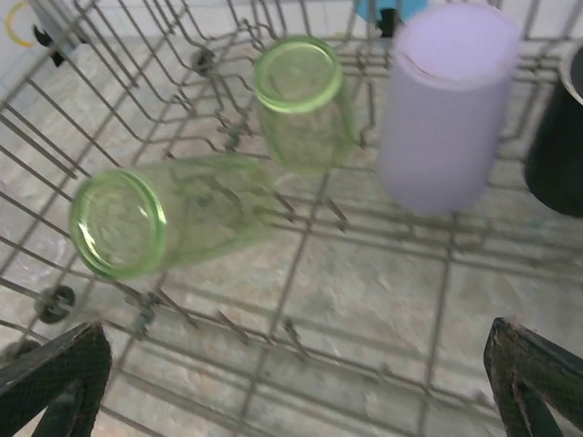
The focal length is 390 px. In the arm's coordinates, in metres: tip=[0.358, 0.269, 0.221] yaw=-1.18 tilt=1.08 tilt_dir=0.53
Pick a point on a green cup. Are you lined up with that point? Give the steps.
Green cup: at (305, 109)
Where the gripper would land if lowered vertically: (373, 420)
Gap right in the picture ≈ -0.015 m
Gap up in the picture ≈ 0.176 m
Picture right, in the arm's axes = (cos(yaw), sin(yaw)) = (cos(-1.18), sin(-1.18)) = (0.381, -0.925)
Picture up, in the arm's axes = (-sin(yaw), cos(yaw)) = (0.925, 0.381)
Move = gap right * picture right + gap up * picture up = -0.015 * (0.381, -0.925) + 0.176 * (0.925, 0.381) = (0.157, 0.081) m
New position = tip + move = (0.358, 0.269) + (0.157, 0.081) = (0.515, 0.350) m
Distance to move = sqrt(0.157^2 + 0.081^2) = 0.177 m
Lined up (within 0.02 m)? 0.177 >= 0.02, so no
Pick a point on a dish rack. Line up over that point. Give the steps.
Dish rack: at (342, 327)
Where the gripper would land if lowered vertically: (373, 420)
Gap right in the picture ≈ -0.017 m
Gap up in the picture ≈ 0.064 m
Picture right, in the arm's axes = (cos(yaw), sin(yaw)) = (cos(-1.18), sin(-1.18)) = (0.381, -0.925)
Picture up, in the arm's axes = (-sin(yaw), cos(yaw)) = (0.925, 0.381)
Move = gap right * picture right + gap up * picture up = -0.017 * (0.381, -0.925) + 0.064 * (0.925, 0.381) = (0.053, 0.040) m
New position = tip + move = (0.358, 0.269) + (0.053, 0.040) = (0.411, 0.309) m
Distance to move = sqrt(0.053^2 + 0.040^2) = 0.066 m
Lined up before the move (within 0.02 m)? 0.066 >= 0.02, so no
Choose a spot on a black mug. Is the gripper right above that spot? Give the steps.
Black mug: at (563, 163)
Where the gripper would land if lowered vertically: (373, 420)
Gap right in the picture ≈ 0.134 m
Gap up in the picture ≈ 0.124 m
Picture right, in the arm's axes = (cos(yaw), sin(yaw)) = (cos(-1.18), sin(-1.18)) = (0.381, -0.925)
Picture up, in the arm's axes = (-sin(yaw), cos(yaw)) = (0.925, 0.381)
Move = gap right * picture right + gap up * picture up = 0.134 * (0.381, -0.925) + 0.124 * (0.925, 0.381) = (0.166, -0.077) m
New position = tip + move = (0.358, 0.269) + (0.166, -0.077) = (0.524, 0.192) m
Distance to move = sqrt(0.166^2 + (-0.077)^2) = 0.183 m
Lined up (within 0.02 m)? 0.183 >= 0.02, so no
